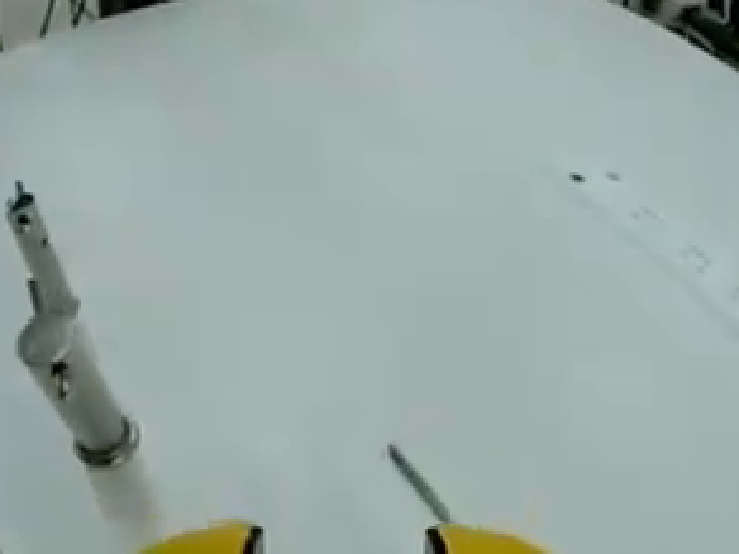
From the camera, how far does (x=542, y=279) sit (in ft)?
0.860

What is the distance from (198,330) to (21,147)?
0.219 metres

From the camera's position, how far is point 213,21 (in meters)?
0.482

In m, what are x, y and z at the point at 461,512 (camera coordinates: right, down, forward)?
(0.034, 0.082, 0.174)

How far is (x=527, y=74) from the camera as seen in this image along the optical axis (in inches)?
17.80

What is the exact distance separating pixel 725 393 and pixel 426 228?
0.591 feet

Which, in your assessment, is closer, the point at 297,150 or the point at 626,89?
the point at 297,150

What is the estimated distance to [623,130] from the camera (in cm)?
40.4

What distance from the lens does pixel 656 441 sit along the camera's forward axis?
0.201 metres

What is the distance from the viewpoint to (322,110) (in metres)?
0.360

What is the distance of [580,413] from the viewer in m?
0.208

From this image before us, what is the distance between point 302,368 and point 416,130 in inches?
8.03

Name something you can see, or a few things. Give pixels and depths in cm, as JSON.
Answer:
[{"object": "held cotter pin", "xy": [416, 484], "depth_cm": 18.0}]

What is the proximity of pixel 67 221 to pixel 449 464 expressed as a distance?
22.8 cm

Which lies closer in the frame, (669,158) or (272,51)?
(669,158)

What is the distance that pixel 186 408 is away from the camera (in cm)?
19.0

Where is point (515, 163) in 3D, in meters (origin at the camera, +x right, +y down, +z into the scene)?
(0.096, -0.074, 0.338)

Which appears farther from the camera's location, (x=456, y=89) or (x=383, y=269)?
(x=456, y=89)
